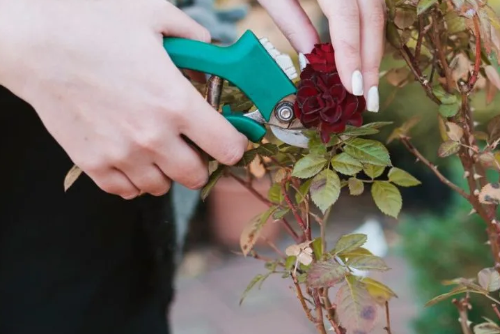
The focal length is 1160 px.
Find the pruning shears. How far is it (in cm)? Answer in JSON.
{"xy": [250, 79], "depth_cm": 79.6}
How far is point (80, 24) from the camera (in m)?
0.709
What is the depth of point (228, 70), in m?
0.783
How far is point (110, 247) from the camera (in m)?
1.125
